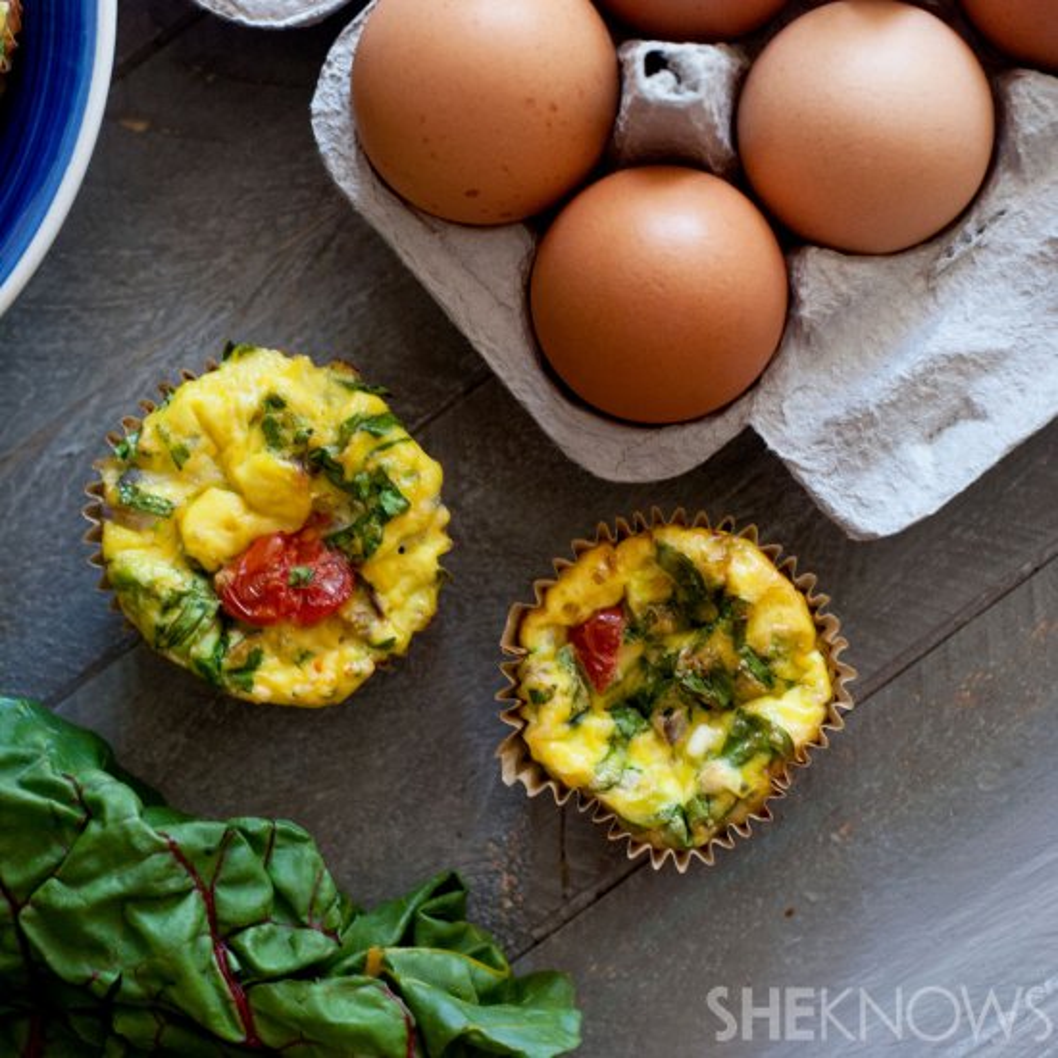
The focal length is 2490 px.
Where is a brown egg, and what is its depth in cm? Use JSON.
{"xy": [658, 295], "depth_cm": 42.5}
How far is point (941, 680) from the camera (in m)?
0.488
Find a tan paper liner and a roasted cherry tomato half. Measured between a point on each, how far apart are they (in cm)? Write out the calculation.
Tan paper liner: pixel (585, 801), depth ≈ 48.4 cm
Roasted cherry tomato half: pixel (285, 579), depth ≈ 45.2 cm
Offset in the image plane ≈ 7.0 cm
Depth offset = 48.4 - 45.2 = 3.2 cm
Total distance = √(offset in the image plane² + depth offset²) = √(7.0² + 3.2²) = 7.7 cm
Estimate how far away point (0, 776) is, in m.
0.447
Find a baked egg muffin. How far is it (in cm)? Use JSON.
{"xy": [274, 528], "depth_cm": 45.6}
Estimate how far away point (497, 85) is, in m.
0.422
